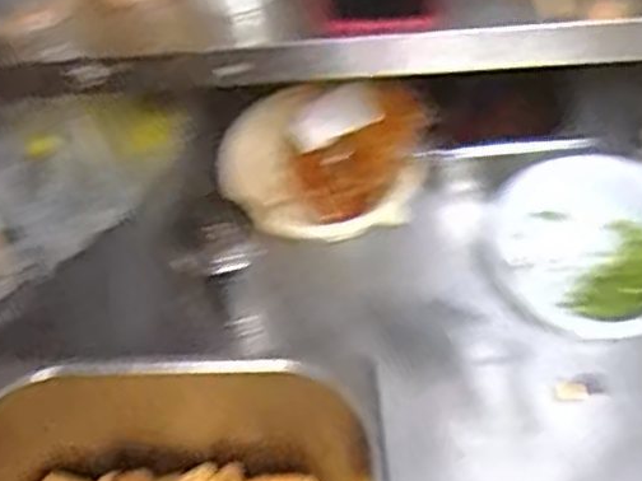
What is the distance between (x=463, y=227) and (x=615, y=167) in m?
0.142

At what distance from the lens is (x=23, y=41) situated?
1.937 ft

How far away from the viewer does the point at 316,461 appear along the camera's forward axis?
64.9cm

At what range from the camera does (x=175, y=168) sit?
0.856 metres

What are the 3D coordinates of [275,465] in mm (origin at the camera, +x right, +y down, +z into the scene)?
(-32, 161, 656)

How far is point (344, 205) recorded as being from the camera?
0.797 meters

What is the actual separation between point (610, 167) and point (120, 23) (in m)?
0.430

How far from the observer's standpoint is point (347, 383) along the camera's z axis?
612mm

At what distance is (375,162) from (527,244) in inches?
6.01

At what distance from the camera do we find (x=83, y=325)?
81.0 cm

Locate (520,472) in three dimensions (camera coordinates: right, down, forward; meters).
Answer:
(0.151, 0.174, 0.680)

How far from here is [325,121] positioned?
30.58 inches

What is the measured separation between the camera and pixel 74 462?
2.061 ft

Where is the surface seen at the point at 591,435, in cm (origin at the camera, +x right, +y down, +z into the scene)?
(20.7, 14.8, 68.4)

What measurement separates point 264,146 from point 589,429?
36.5cm

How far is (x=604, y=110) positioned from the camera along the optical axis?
2.631 ft
